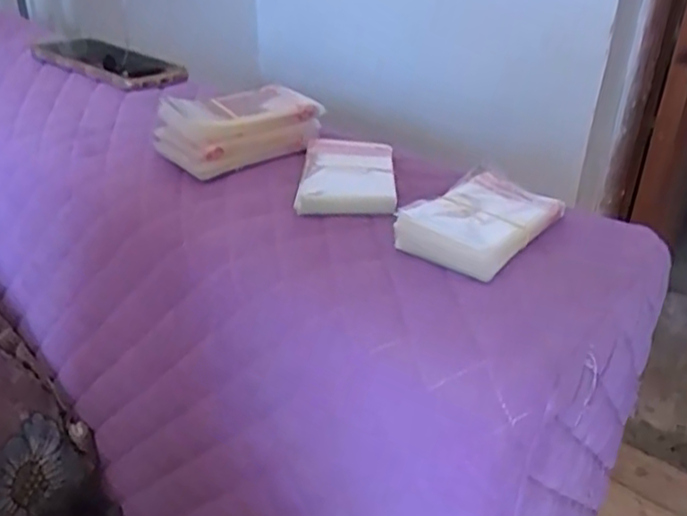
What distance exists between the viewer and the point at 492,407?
32.3cm

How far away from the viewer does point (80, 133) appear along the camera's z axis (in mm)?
564

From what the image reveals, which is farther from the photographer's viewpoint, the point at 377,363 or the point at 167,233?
the point at 167,233

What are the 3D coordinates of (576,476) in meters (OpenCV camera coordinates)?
(0.135, 0.126, 0.394)

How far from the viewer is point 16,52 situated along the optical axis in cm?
69.4

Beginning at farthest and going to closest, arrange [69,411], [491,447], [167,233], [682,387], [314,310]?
[682,387] → [69,411] → [167,233] → [314,310] → [491,447]

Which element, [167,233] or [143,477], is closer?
[167,233]

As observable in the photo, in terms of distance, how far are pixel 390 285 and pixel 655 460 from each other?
1129 millimetres

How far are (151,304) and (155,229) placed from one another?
0.052 metres

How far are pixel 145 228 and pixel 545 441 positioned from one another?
0.303m

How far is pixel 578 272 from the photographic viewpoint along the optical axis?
0.376 metres

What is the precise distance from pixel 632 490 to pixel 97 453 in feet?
3.322

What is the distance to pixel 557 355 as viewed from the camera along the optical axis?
0.329 metres

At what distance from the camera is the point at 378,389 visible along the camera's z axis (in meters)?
0.356

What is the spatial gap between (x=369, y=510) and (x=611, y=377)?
0.151 metres

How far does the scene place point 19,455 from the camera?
0.533m

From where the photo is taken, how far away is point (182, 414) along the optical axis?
47.7 centimetres

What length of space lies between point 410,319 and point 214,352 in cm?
14.2

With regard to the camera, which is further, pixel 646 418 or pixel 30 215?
pixel 646 418

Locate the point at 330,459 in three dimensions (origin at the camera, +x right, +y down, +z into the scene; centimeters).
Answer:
(-0.7, 11.3, 38.3)

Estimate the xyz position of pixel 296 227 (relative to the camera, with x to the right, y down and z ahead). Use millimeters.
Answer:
(-30, -20, 432)

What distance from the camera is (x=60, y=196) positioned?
1.760 feet

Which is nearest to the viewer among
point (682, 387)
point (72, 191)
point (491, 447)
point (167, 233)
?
point (491, 447)
